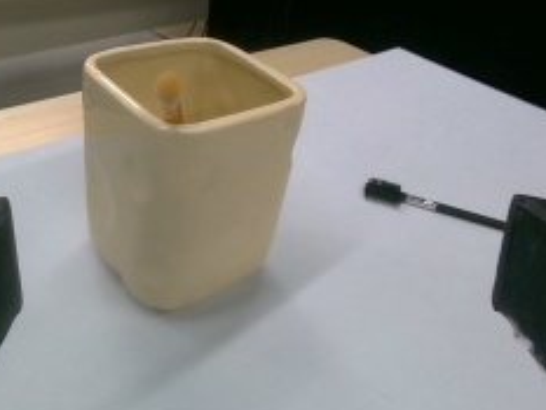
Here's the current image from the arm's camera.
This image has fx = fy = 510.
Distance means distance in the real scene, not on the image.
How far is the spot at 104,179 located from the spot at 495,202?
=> 29.1 centimeters
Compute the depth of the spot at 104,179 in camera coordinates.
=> 22.7 centimeters
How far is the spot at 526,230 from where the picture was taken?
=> 9.0 centimeters
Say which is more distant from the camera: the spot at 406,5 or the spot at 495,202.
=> The spot at 406,5
